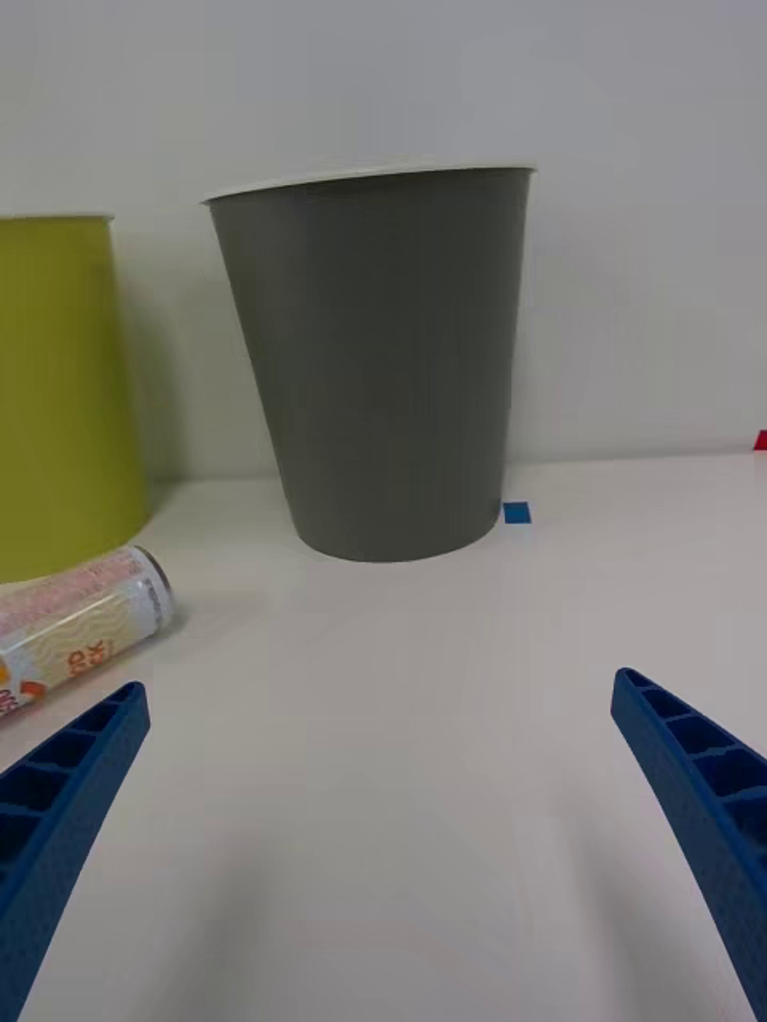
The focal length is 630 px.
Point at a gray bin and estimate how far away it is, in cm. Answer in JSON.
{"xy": [381, 368], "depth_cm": 35.0}
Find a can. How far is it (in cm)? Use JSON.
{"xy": [77, 629], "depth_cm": 30.9}
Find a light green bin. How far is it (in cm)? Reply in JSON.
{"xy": [59, 392], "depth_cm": 40.4}
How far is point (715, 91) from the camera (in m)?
0.436
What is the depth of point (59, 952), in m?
0.199
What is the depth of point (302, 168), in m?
0.473
